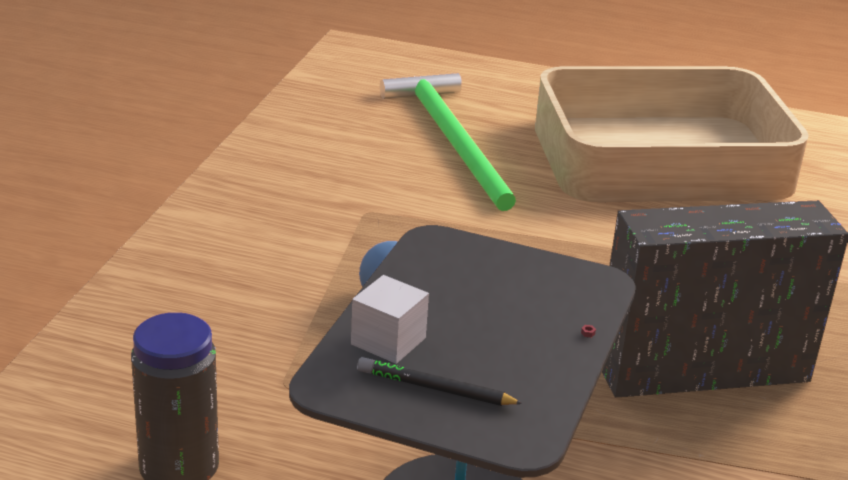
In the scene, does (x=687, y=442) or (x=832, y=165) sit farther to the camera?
(x=832, y=165)

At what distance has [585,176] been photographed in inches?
62.03

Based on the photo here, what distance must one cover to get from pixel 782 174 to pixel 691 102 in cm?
22.7

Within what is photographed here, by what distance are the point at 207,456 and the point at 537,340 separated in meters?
0.306

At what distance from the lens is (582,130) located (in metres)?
1.748

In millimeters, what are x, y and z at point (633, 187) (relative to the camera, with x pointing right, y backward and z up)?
(252, -1586, 63)

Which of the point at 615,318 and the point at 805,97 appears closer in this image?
the point at 615,318

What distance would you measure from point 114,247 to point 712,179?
152.7 cm

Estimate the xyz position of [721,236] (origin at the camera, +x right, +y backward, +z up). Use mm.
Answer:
(269, -1195, 3)

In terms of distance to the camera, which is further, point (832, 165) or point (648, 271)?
point (832, 165)

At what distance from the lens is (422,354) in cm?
98.7

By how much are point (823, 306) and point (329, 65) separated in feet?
2.868

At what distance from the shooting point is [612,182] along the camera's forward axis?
157.8 centimetres

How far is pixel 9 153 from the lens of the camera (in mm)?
3070

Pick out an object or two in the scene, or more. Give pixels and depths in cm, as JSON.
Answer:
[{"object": "box", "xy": [723, 295], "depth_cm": 122.2}, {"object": "block", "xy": [389, 318], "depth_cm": 95.9}]

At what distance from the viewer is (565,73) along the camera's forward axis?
174.3 centimetres

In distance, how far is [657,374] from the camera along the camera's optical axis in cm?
125.7

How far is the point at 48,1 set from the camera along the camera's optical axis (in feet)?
12.704
